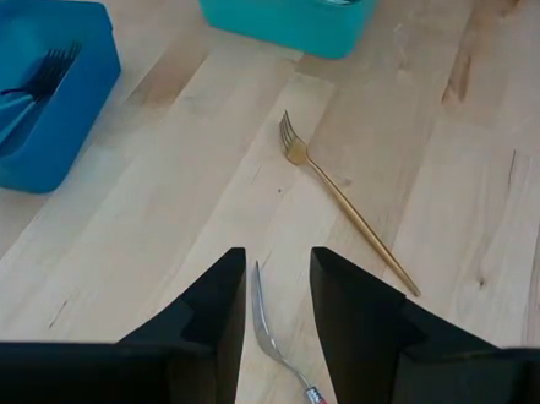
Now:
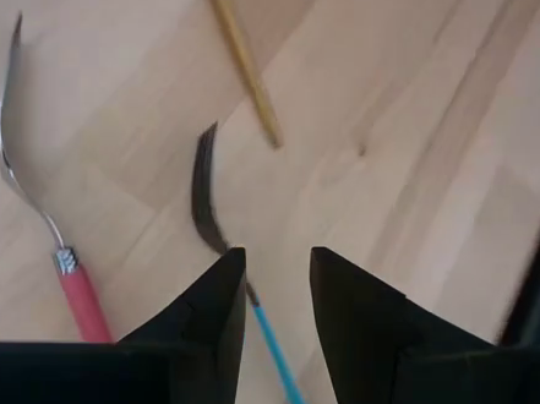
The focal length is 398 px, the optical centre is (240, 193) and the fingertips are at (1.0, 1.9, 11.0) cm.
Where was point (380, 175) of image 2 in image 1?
[503, 296]
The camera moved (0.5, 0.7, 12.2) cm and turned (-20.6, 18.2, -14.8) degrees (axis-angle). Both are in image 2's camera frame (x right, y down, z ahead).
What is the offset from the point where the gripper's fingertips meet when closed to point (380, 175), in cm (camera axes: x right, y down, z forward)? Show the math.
In image 1: (503, 296)
Lens distortion: too large to triangulate
Depth by eye ≈ 20.4 cm
Right of the camera = (x - centre x) × depth / focal length = (380 - 240) × 20.4 / 398 = 7.2 cm
Down from the camera = (y - centre y) × depth / focal length = (175 - 193) × 20.4 / 398 = -0.9 cm
Offset = (right, down, depth) - fingertips = (7.2, -0.9, 20.4) - (1.0, 1.9, 11.0) = (6.2, -2.8, 9.4) cm
Between the fingers? no
